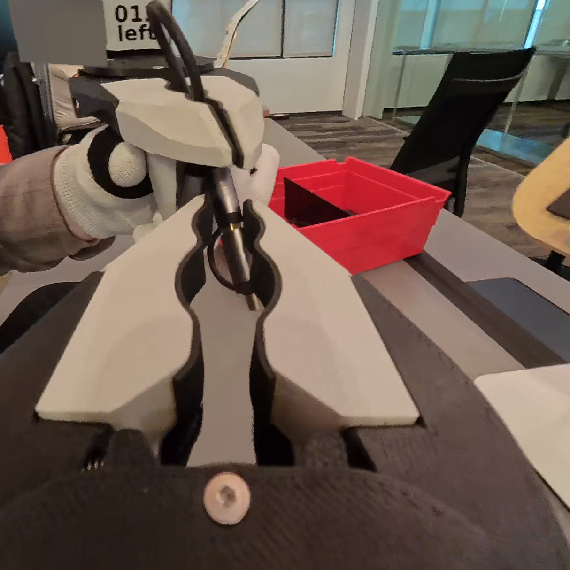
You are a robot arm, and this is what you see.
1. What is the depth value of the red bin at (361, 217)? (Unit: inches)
19.0
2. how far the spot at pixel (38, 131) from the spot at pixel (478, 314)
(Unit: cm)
219.3
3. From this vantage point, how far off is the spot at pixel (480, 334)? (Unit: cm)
47.7
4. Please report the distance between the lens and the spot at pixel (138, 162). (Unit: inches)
6.3
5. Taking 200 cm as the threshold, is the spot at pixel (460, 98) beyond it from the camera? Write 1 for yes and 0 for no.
0
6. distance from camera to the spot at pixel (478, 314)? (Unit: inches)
20.1
